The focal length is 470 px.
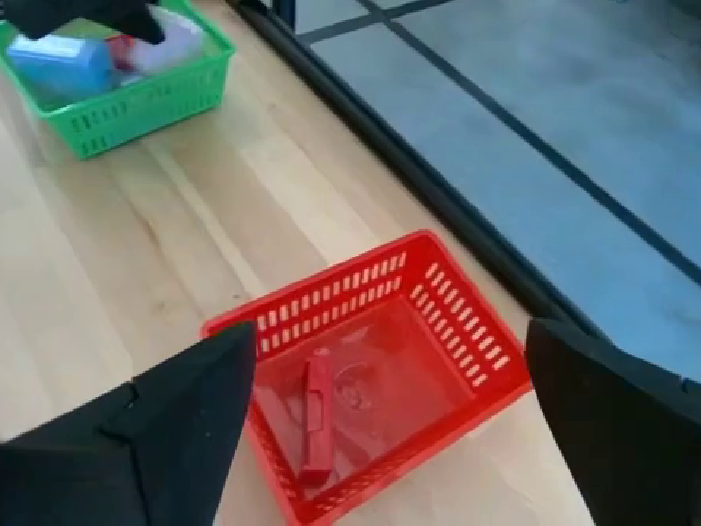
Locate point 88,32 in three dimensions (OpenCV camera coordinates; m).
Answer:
(-0.185, -0.163, 0.332)

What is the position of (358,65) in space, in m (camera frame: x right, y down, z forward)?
(0.033, -0.779, 1.854)

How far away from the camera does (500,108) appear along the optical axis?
72.28 inches

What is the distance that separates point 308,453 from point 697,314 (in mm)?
1609

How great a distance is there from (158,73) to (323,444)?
0.281m

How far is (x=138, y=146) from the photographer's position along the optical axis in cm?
37.5

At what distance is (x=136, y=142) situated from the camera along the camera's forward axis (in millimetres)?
377

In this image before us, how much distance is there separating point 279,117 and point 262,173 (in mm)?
68

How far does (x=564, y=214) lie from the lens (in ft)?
5.183

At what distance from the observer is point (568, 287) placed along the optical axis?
1.413 meters

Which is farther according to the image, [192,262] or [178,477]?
[192,262]

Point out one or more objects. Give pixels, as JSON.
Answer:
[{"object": "red mesh basket", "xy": [456, 316]}]

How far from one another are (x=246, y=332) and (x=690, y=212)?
2018mm

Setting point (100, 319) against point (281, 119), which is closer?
point (100, 319)

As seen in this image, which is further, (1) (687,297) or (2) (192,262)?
(1) (687,297)

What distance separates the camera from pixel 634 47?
225.8cm

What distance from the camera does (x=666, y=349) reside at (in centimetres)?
134.6

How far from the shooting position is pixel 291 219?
359 mm
